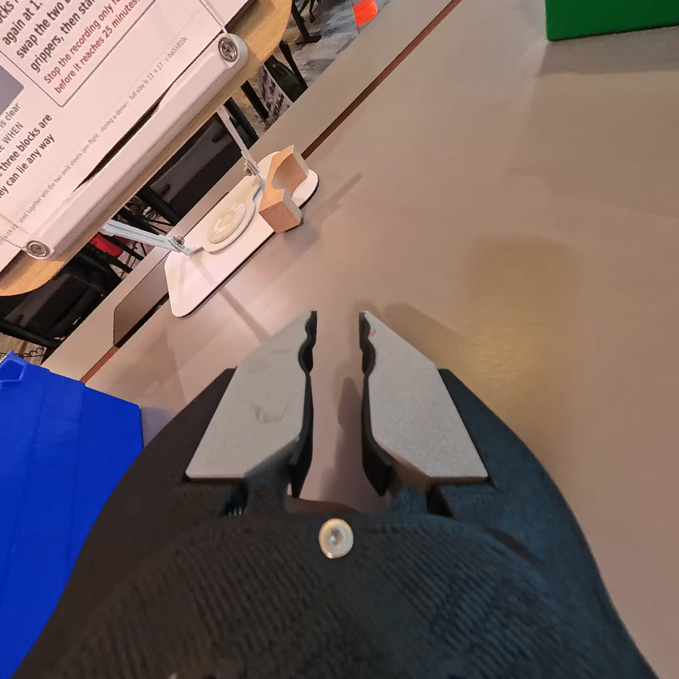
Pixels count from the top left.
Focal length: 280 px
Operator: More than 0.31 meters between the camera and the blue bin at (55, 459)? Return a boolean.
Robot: False
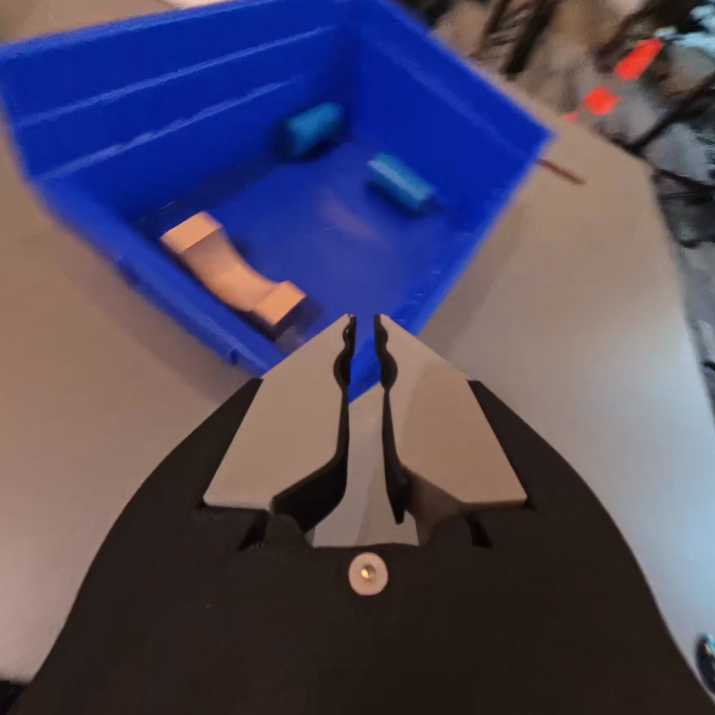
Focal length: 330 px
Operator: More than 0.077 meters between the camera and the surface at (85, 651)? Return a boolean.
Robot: False
